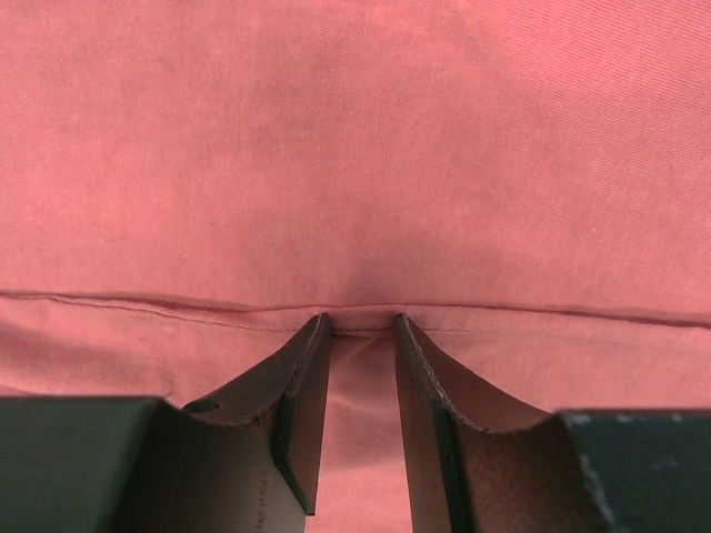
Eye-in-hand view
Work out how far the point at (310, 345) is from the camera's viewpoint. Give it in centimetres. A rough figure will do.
I'd say 11 cm.
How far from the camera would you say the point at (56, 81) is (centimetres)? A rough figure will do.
13 cm or so.
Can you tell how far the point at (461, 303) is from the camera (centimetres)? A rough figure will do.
15 cm, roughly.
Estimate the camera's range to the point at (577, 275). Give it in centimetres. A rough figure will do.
It's about 14 cm away.
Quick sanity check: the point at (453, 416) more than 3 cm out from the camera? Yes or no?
Yes.
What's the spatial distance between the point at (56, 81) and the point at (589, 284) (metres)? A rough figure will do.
Roughly 0.18 m.
